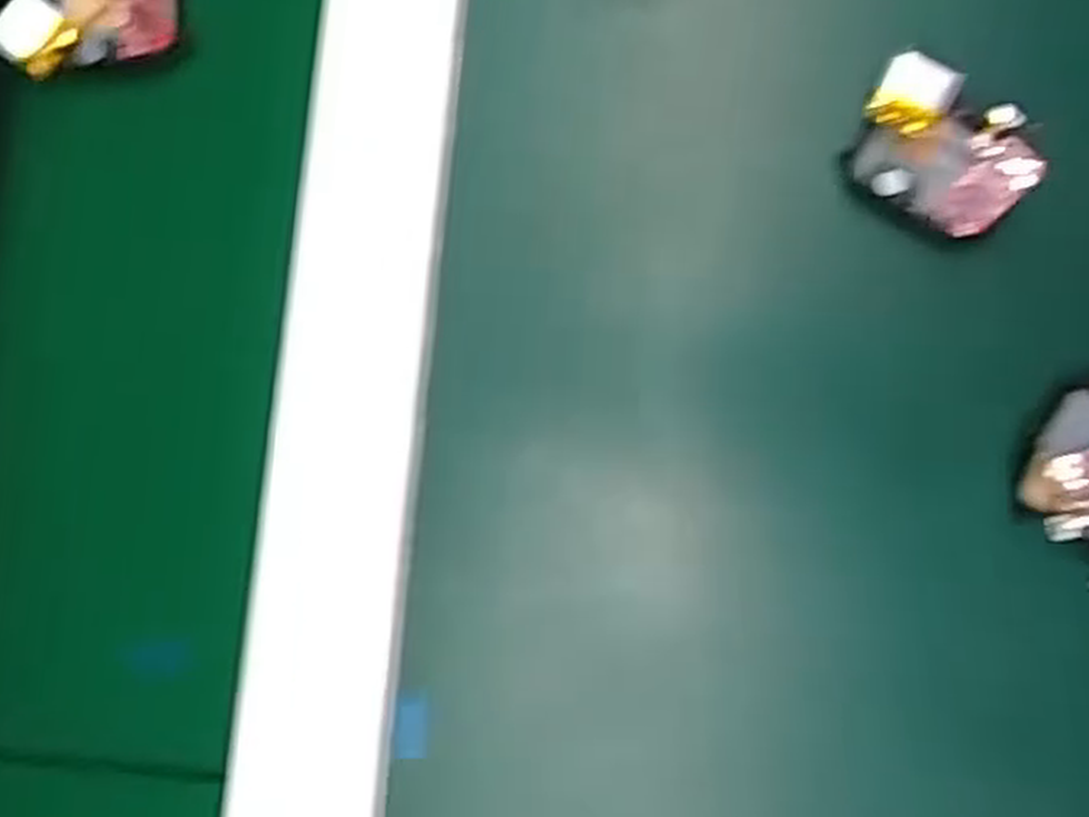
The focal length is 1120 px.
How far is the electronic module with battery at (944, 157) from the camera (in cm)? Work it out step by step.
Edge pixels: (870, 94), (1037, 189)
Actual span ≈ 5.7 cm
Span in the image = √((1037 − 870)² + (189 − 94)²) = 192 px
Depth = focal length × actual span / span in the image = 1120 × 5.7 / 192 = 33.2 cm
